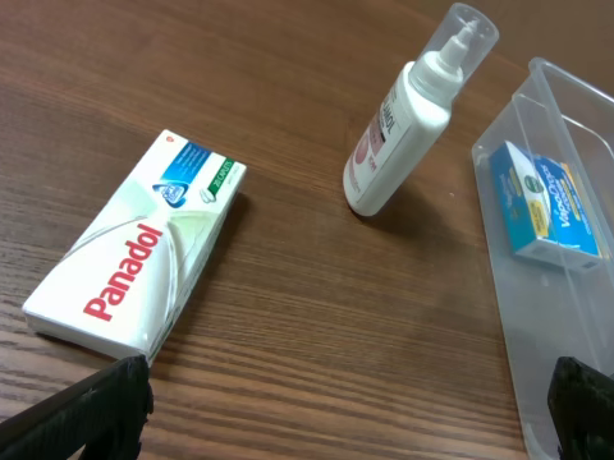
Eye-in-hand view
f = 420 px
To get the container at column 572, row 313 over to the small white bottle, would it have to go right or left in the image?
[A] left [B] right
[A]
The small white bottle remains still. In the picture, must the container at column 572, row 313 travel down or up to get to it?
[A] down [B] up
[B]
